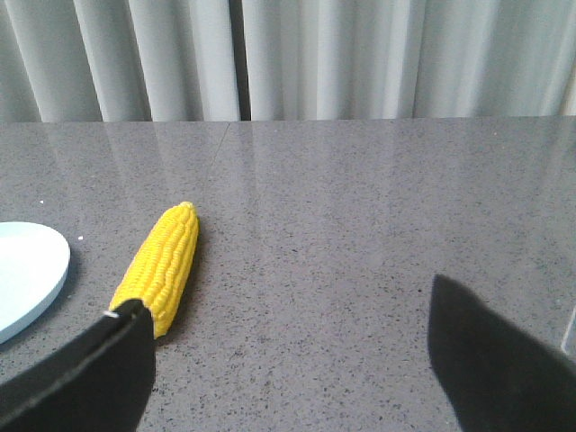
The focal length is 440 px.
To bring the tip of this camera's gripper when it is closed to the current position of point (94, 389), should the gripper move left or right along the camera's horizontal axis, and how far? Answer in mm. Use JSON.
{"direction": "left", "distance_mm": 39}

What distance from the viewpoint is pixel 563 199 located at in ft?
1.69

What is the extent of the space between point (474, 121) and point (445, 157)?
0.497ft

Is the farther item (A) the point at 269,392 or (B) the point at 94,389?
(A) the point at 269,392

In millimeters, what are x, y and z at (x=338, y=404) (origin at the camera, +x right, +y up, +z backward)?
(37, -135, -304)

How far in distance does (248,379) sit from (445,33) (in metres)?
0.60

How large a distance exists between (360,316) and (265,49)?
0.49 m

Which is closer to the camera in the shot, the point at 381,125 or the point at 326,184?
the point at 326,184

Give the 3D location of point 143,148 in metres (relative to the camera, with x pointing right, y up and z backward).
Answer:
(-0.213, 0.085, -0.670)

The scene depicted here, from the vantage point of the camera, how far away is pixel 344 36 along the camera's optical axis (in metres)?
0.68

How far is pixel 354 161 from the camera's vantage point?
61.5 centimetres

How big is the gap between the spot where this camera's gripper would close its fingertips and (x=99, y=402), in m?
0.05

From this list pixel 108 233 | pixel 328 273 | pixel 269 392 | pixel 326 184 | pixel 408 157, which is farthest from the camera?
pixel 408 157

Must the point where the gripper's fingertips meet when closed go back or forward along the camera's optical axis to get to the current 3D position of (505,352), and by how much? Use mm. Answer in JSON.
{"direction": "back", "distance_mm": 35}

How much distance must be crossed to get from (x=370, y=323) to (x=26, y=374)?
0.31m

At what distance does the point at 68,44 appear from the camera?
72.2 centimetres

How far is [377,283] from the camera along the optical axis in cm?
40.3

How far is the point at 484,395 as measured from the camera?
0.293ft

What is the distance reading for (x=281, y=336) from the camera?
1.167 feet

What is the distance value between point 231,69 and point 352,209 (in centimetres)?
35.2

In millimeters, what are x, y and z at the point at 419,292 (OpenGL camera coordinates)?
(119, -77, -393)

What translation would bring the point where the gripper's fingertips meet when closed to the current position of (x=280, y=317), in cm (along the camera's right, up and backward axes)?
(-0.7, -6.2, -25.6)

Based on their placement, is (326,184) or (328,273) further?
(326,184)

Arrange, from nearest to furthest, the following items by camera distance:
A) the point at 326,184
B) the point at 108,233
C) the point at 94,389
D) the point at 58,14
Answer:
the point at 94,389 < the point at 108,233 < the point at 326,184 < the point at 58,14

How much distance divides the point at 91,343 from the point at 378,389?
26.7 centimetres

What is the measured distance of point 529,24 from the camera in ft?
2.21

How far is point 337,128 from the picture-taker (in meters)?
0.72
